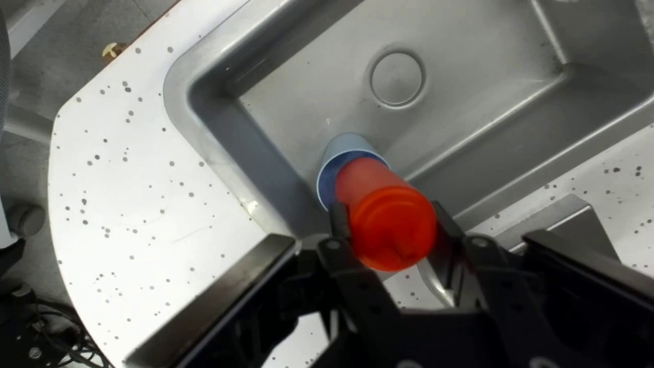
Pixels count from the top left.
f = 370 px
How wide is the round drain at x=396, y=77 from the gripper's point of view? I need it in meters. around 0.038 m
